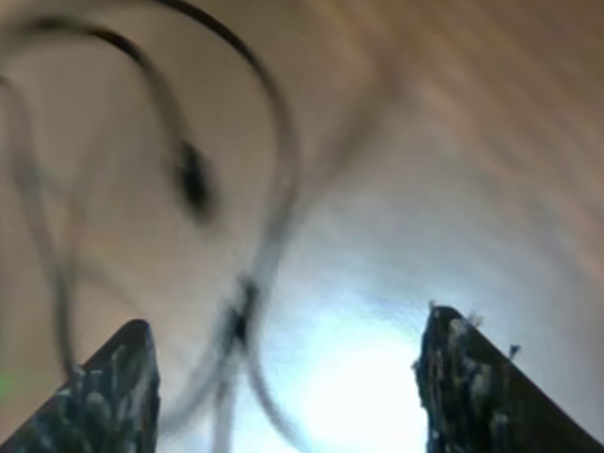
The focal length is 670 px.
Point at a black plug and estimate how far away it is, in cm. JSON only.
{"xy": [192, 165], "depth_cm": 37.5}
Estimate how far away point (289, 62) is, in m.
0.347
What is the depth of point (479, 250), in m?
0.280
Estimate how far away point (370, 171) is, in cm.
31.3
